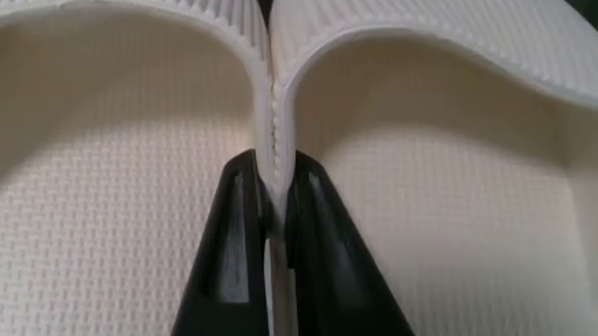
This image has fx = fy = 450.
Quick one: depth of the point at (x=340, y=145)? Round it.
~20 centimeters.
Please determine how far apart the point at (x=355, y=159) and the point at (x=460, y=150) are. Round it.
~5 centimeters.
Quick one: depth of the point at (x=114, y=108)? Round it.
~20 centimeters.
